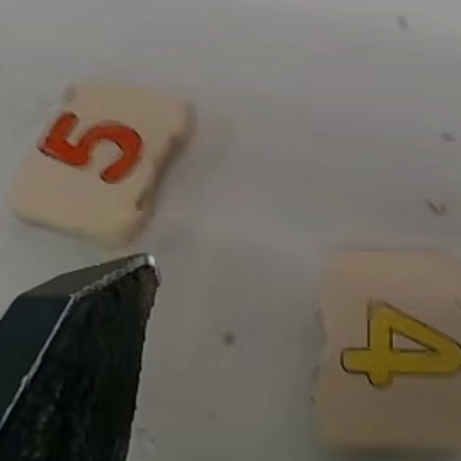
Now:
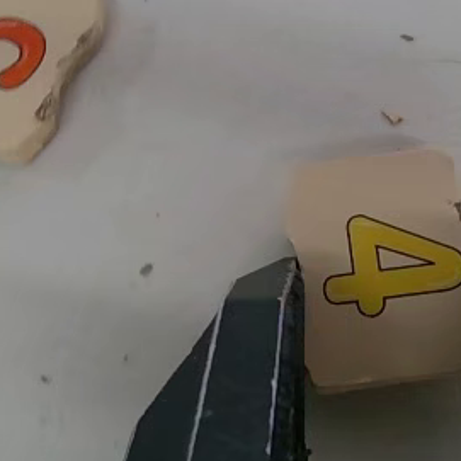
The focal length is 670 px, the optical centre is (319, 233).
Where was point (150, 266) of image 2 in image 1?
[231, 335]
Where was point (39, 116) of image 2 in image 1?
[138, 206]
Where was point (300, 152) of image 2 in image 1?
[357, 236]
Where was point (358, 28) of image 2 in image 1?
[404, 130]
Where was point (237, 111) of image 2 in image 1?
[302, 201]
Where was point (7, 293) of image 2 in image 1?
hidden
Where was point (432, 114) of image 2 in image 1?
out of view
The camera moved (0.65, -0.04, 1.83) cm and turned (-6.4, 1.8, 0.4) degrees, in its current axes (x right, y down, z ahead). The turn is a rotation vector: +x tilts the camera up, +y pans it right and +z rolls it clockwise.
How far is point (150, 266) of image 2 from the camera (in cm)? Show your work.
Match in image 1: (231, 335)
Lens distortion: small
With the camera's turn undone = (231, 335) rotated by (6.4, -1.8, -0.4) degrees = (211, 260)
Disparity in x = 211 − 150 = 61 px
Pixels from centre = 211 − 319 = -108 px
Depth = (focal length × move right − pixels from centre × move ahead) / disparity = (670 × 0.65 − (-108) × 1.83) / 61 = (435.5 − (-197.64)) / 61 = 633.14 / 61 = 10.4 cm
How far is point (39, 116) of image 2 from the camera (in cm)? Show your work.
Match in image 1: (138, 206)
Lens distortion: small
With the camera's turn undone = (138, 206) rotated by (6.4, -1.8, -0.4) degrees = (113, 131)
Disparity in x = 113 − 39 = 74 px
Pixels from centre = 113 − 319 = -206 px
Depth = (focal length × move right − pixels from centre × move ahead) / disparity = (670 × 0.65 − (-206) × 1.83) / 74 = (435.5 − (-376.98)) / 74 = 812.48 / 74 = 11.0 cm
